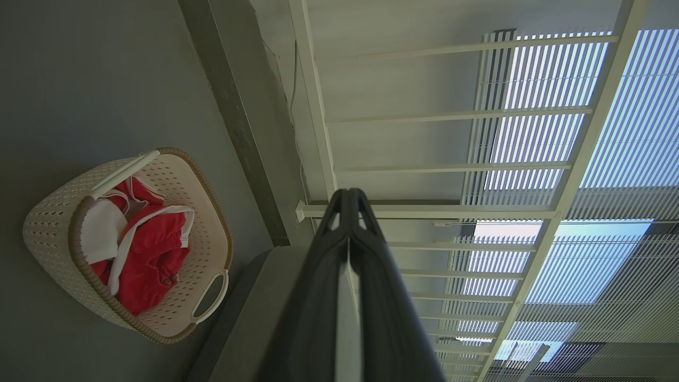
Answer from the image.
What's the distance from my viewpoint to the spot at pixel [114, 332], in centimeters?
Looks like 42.2 cm.
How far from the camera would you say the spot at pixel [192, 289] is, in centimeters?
It's about 48.3 cm away.
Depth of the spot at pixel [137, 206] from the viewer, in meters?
The camera is 0.432 m from the spot at pixel [137, 206].
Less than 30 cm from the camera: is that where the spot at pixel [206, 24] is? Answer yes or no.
no
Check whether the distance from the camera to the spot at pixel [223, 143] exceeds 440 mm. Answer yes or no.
yes
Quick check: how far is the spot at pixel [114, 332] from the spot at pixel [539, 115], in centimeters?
Estimated: 117.0 cm.
